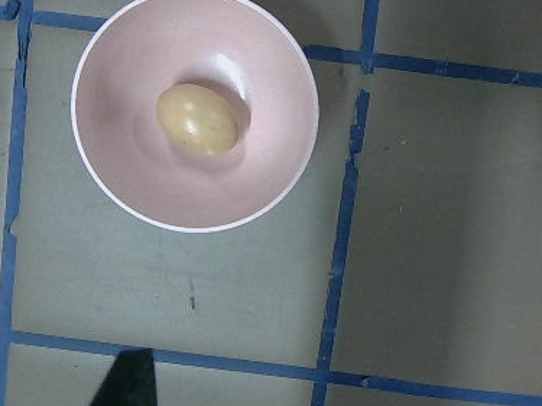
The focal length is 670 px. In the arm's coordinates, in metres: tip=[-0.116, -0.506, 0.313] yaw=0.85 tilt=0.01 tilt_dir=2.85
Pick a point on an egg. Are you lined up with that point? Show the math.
Egg: pixel (194, 116)
Going straight down, the gripper lands at: (325, 159)
Offset right in the picture ≈ -0.085 m
Offset up in the picture ≈ 0.037 m
Picture right, in the arm's axes = (cos(yaw), sin(yaw)) = (cos(0.85), sin(0.85)) = (0.660, 0.751)
Picture up, in the arm's axes = (-sin(yaw), cos(yaw)) = (-0.751, 0.660)
Move = offset right × picture right + offset up × picture up = -0.085 × (0.660, 0.751) + 0.037 × (-0.751, 0.660) = (-0.084, -0.039) m
Goal = tip + move = (-0.116, -0.506) + (-0.084, -0.039) = (-0.200, -0.545) m
Distance to move = √((-0.084)² + (-0.039)²) = 0.093 m
Lined up (within 0.02 m)? 0.093 ≥ 0.02, so no
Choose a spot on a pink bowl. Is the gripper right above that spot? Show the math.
Pink bowl: pixel (207, 36)
Going straight down, the gripper lands at: (325, 159)
Offset right in the picture ≈ -0.078 m
Offset up in the picture ≈ 0.089 m
Picture right, in the arm's axes = (cos(yaw), sin(yaw)) = (cos(0.85), sin(0.85)) = (0.660, 0.751)
Picture up, in the arm's axes = (-sin(yaw), cos(yaw)) = (-0.751, 0.660)
Move = offset right × picture right + offset up × picture up = -0.078 × (0.660, 0.751) + 0.089 × (-0.751, 0.660) = (-0.118, 0.000) m
Goal = tip + move = (-0.116, -0.506) + (-0.118, 0.000) = (-0.234, -0.506) m
Distance to move = √((-0.118)² + 0.000²) = 0.118 m
Lined up (within 0.02 m)? 0.118 ≥ 0.02, so no
